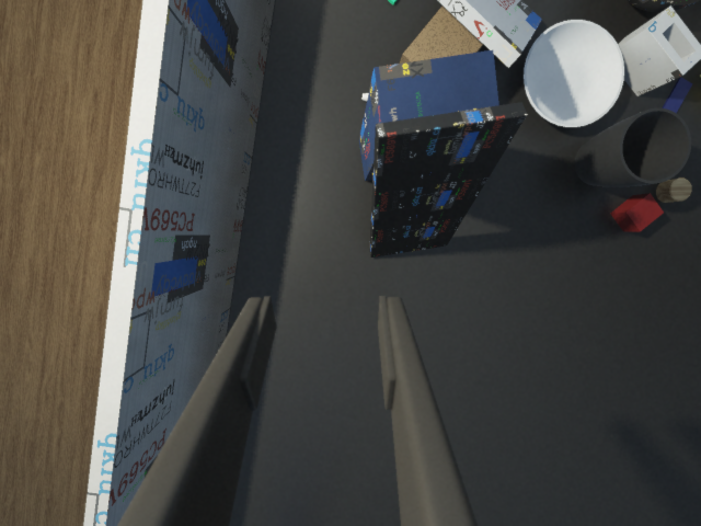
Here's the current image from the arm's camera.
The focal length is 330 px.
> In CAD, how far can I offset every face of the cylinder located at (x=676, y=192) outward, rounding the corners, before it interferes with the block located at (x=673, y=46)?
About 11.8 centimetres.
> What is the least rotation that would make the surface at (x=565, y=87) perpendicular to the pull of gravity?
About 0 degrees.
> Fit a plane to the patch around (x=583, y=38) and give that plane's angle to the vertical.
About 48 degrees.
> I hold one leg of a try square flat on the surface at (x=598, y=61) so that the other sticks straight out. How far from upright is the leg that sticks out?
About 36 degrees.
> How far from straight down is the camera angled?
About 5 degrees.
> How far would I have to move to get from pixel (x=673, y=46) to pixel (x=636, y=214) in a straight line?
About 19.5 centimetres.
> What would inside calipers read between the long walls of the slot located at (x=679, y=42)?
About 1.8 centimetres.
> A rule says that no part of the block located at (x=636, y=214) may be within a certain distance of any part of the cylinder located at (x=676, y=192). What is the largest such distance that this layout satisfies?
About 2.4 centimetres.
